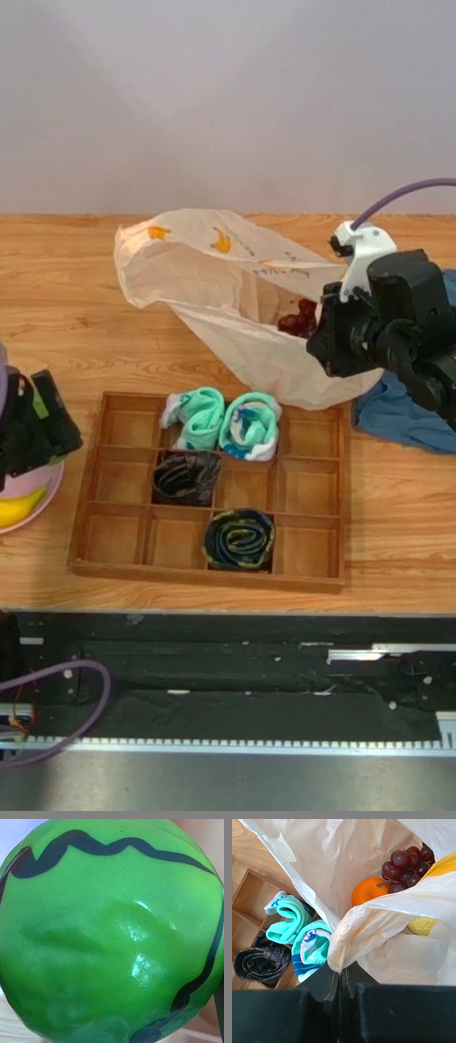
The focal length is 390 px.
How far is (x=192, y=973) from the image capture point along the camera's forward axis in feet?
0.352

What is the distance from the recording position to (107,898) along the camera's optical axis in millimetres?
98

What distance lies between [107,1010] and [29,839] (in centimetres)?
5.5

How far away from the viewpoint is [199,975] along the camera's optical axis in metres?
0.110

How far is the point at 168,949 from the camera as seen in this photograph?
101 mm

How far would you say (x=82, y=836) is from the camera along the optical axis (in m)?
0.105

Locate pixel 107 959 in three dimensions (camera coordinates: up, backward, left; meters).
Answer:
(-0.007, -0.098, 0.001)

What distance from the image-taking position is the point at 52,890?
0.101m

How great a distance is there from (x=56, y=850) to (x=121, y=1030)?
0.170 ft

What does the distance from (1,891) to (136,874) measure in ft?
0.128

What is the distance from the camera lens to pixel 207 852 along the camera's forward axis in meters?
0.276

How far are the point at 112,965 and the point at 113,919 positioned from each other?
1.1 cm

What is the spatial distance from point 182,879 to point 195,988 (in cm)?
3.1

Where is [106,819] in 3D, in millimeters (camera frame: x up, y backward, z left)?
(32, -109, 2)

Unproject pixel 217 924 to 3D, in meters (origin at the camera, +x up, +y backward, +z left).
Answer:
(0.002, -0.109, -0.030)

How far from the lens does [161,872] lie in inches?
4.03

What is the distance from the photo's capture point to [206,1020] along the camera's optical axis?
28.0 cm

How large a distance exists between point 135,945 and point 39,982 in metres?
0.027
